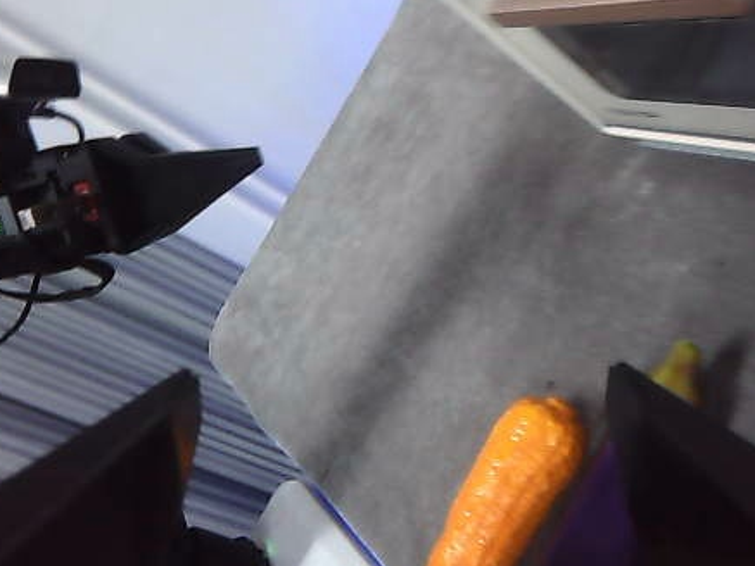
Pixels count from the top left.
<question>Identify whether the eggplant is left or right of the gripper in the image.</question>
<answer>right</answer>
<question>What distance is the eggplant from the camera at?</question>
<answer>about 34.9 cm</answer>
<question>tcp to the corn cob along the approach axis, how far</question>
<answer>about 21.7 cm</answer>
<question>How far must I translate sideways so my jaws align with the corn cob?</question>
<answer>5.6 cm to the right</answer>
